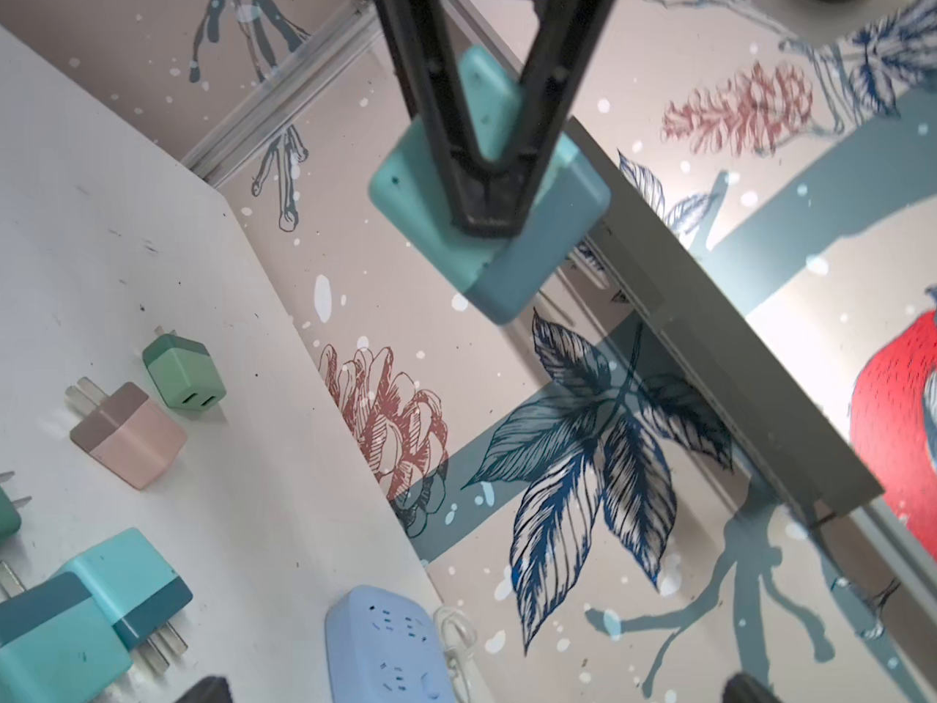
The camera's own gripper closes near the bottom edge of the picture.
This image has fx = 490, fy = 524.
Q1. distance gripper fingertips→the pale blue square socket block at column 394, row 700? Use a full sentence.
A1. From the fingertips, the distance to the pale blue square socket block at column 394, row 700 comes to 27.0 centimeters.

